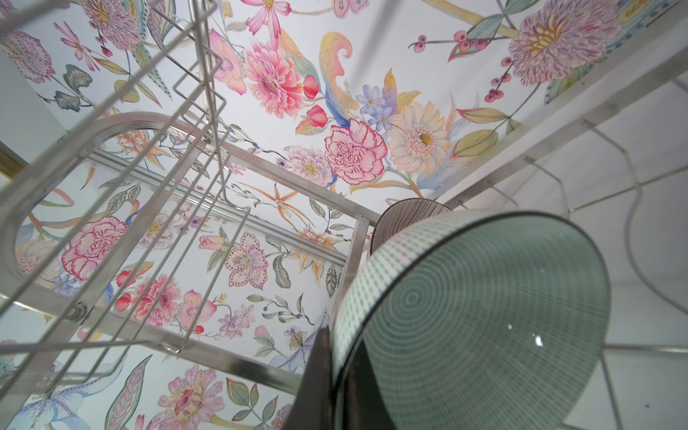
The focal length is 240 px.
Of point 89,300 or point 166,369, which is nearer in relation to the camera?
point 89,300

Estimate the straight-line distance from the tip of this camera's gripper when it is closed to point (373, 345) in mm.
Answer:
33

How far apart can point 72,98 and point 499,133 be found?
3.035 ft

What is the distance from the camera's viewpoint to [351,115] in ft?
1.363

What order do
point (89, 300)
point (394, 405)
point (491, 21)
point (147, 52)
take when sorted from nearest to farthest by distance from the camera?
point (394, 405) < point (89, 300) < point (491, 21) < point (147, 52)

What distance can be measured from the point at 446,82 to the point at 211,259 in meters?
0.749

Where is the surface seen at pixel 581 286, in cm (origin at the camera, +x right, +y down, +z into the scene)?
(10.0, 3.2, 9.8)

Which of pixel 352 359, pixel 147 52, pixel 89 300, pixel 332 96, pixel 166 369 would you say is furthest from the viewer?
pixel 166 369

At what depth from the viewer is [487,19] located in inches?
10.56

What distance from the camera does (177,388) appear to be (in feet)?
1.970

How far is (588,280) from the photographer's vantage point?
3.77 inches

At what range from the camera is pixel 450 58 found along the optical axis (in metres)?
0.307

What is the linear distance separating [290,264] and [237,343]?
0.833ft

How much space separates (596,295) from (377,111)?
348 millimetres

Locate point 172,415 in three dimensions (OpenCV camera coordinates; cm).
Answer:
(-39.1, 47.9, 57.8)

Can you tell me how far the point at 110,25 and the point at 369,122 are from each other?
46.6 centimetres

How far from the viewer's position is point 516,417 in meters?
0.108

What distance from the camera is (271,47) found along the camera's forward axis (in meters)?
0.362

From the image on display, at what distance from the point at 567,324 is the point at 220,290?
784 millimetres

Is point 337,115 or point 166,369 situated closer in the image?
point 337,115

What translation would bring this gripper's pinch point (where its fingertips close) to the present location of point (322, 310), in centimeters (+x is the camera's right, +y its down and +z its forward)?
(-4.0, 28.1, 69.8)

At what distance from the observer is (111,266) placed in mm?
173

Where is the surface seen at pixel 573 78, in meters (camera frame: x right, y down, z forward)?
(0.276, -0.135, 0.278)

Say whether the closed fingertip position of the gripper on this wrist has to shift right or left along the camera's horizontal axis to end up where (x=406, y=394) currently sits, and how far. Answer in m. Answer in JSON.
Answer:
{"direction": "right", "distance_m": 0.036}

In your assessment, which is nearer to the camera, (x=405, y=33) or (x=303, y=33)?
(x=405, y=33)

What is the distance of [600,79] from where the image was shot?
0.235 metres

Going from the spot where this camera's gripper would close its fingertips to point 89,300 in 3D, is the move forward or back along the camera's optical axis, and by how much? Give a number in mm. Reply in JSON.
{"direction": "forward", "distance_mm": 69}
